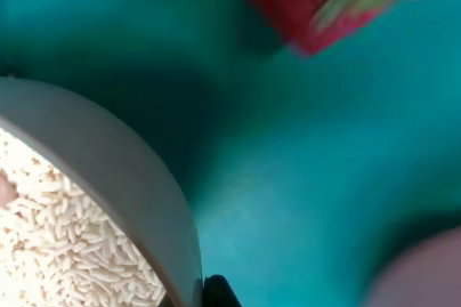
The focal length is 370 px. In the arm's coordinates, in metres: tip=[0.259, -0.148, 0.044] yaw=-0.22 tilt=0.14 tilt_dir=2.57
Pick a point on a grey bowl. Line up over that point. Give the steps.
Grey bowl: pixel (124, 177)
Going straight down, the gripper lands at: (216, 196)
Offset right in the image ≈ -0.015 m
Offset up in the image ≈ 0.035 m
Image right, in the arm's axes = (cos(yaw), sin(yaw)) = (cos(-0.22), sin(-0.22)) = (0.976, -0.218)
Image up, in the arm's axes = (-sin(yaw), cos(yaw)) = (0.218, 0.976)
Move = offset right × image right + offset up × image up = -0.015 × (0.976, -0.218) + 0.035 × (0.218, 0.976) = (-0.007, 0.037) m
Target = tip + move = (0.259, -0.148) + (-0.007, 0.037) = (0.252, -0.111) m
Length of the move = √((-0.007)² + 0.037²) = 0.038 m
Lined up already (within 0.02 m)? 0.038 ≥ 0.02, so no
